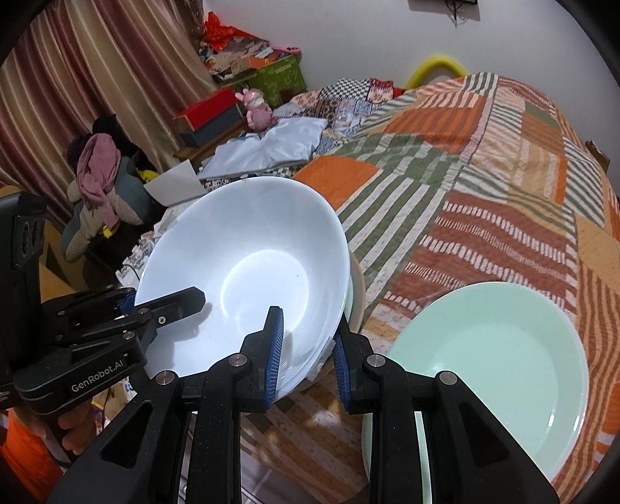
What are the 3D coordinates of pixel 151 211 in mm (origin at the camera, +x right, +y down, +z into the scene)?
(-646, -198, 860)

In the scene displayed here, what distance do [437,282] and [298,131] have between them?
728 millimetres

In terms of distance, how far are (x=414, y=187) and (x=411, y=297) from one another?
16.4cm

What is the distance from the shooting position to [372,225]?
25.3 cm

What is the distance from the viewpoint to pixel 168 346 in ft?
0.445

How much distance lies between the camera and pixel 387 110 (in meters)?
0.524

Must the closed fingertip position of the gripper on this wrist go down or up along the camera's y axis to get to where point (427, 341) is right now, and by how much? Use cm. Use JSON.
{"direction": "down", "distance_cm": 2.1}

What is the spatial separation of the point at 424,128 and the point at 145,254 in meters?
0.795

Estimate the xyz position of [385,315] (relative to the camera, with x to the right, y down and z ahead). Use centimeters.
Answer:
(6.7, 4.7, 18.4)

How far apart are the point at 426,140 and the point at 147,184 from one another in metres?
0.750

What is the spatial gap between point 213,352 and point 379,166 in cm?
31.3

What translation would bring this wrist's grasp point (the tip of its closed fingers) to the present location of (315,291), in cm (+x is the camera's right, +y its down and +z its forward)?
(0.6, -1.6, 1.5)

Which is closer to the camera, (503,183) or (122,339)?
(122,339)

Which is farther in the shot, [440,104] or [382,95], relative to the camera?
[382,95]

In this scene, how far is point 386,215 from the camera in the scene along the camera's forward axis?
0.256 metres

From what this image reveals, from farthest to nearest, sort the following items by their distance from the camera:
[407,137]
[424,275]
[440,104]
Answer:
1. [440,104]
2. [407,137]
3. [424,275]

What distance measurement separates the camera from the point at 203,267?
0.171 metres

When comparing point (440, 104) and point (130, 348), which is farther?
point (440, 104)

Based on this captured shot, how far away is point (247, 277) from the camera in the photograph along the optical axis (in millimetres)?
170

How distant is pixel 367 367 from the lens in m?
0.074

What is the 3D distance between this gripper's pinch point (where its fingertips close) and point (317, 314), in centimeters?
1.0

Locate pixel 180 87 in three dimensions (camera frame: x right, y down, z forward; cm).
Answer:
(-82.8, -115.0, 116.1)

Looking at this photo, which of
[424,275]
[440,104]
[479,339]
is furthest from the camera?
[440,104]

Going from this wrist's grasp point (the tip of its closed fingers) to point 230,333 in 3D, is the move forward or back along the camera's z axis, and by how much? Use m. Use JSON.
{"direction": "forward", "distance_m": 0.021}

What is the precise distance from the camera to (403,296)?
0.615 feet

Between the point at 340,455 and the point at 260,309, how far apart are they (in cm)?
12.0

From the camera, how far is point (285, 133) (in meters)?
0.755
